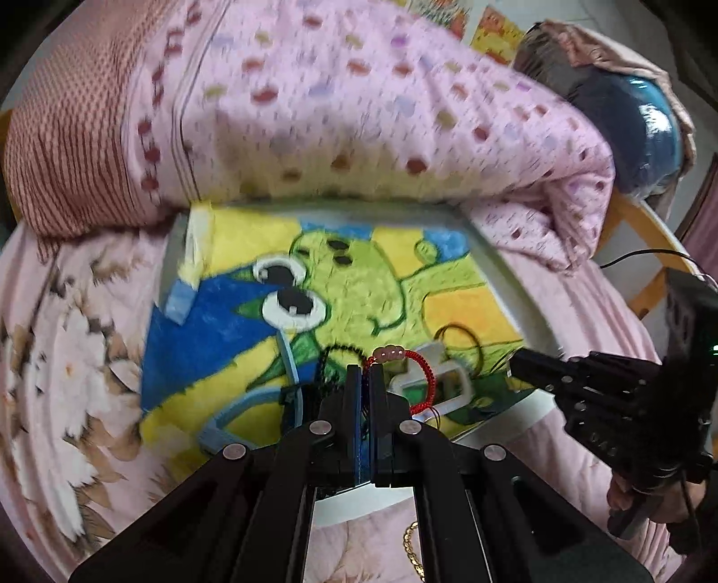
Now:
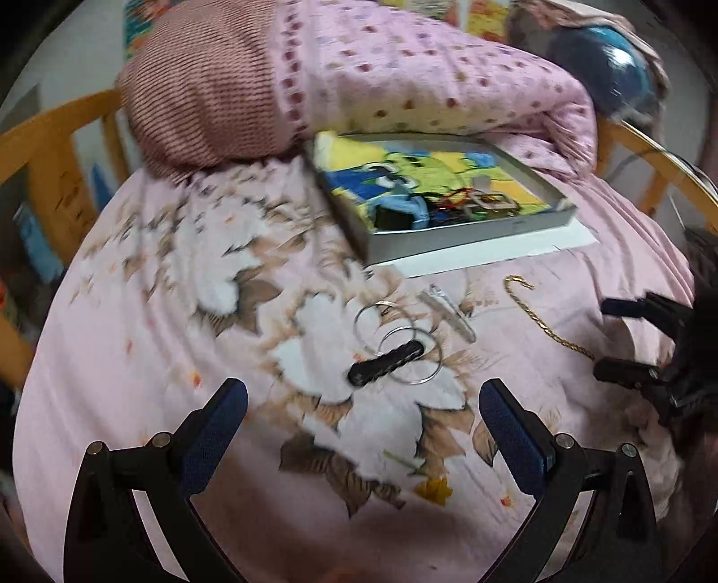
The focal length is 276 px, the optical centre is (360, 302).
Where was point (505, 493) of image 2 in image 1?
out of view
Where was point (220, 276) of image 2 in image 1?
[62, 480]
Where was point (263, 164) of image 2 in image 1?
[133, 239]
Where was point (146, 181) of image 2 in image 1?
[24, 246]
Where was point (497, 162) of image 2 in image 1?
[469, 248]
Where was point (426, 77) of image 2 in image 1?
[379, 119]
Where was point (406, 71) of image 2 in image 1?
[344, 106]
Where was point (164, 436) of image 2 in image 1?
on the gripper
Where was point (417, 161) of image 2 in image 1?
[344, 250]
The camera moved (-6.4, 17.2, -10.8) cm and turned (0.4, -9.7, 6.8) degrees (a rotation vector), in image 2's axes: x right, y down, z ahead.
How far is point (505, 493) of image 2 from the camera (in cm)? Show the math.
In image 1: out of view, so can't triangulate
Depth by eye ≈ 11.3 cm
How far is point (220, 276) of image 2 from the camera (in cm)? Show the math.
In image 1: (62, 480)
Lens distortion: too large to triangulate
Depth by eye ≈ 20.6 cm
